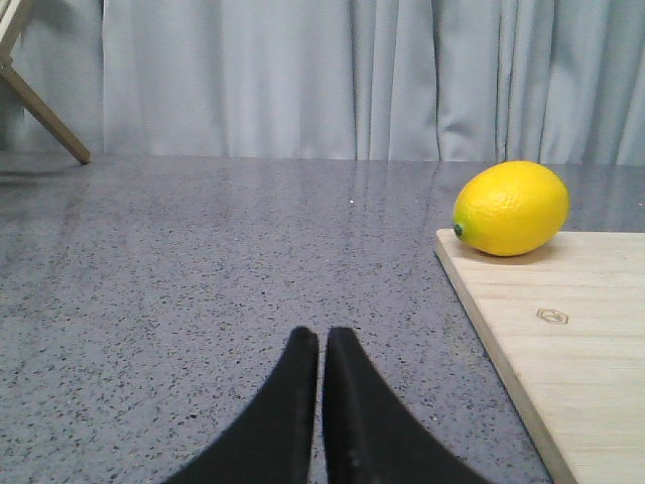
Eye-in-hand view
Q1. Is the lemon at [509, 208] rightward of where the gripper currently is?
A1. Yes

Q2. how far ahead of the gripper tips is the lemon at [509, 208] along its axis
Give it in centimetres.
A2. About 21.9 cm

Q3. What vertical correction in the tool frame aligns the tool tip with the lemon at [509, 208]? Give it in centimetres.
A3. Down 3.7 cm

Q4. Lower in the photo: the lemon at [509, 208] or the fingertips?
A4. The fingertips

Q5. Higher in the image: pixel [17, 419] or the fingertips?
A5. The fingertips

